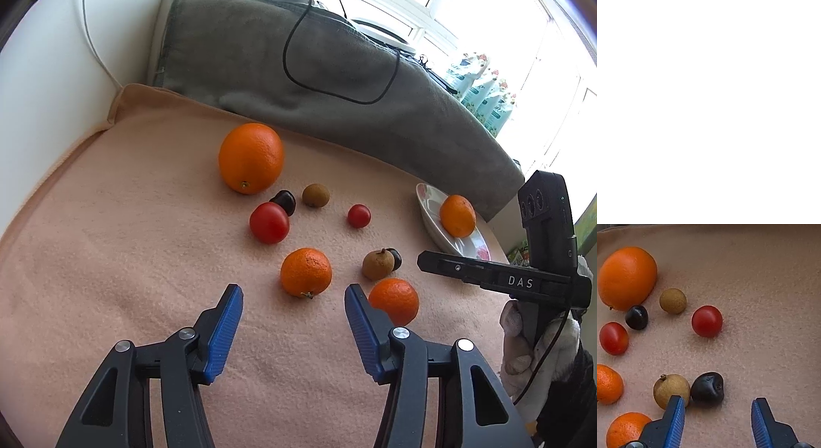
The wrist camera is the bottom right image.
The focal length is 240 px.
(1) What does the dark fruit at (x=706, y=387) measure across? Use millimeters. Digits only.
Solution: 22
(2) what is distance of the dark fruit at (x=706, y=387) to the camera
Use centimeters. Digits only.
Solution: 15.2
